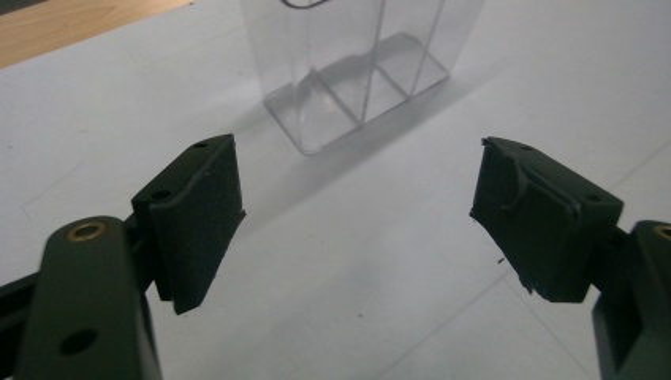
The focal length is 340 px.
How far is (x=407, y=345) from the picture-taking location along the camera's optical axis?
0.543 ft

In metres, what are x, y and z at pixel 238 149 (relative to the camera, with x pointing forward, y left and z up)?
(0.212, 0.060, 0.025)

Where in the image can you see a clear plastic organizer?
[356,72]

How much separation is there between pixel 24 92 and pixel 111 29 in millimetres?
89

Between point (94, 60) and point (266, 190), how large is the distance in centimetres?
16.4

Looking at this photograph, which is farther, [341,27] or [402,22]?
[402,22]

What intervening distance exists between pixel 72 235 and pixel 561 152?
0.821 ft

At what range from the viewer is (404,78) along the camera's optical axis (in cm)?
21.0

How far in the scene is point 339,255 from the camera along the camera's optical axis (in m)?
0.184

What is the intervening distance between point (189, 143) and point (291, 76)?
0.092m

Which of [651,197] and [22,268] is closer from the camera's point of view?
[22,268]

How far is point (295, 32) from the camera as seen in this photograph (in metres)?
0.136

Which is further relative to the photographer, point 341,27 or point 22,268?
point 22,268

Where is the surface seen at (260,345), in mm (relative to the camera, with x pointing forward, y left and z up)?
(163, 36, -74)

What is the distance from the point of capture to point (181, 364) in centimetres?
15.8

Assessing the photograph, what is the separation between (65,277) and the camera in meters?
0.060

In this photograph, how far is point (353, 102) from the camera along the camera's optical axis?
197 millimetres

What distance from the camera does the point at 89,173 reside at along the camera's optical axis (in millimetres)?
200
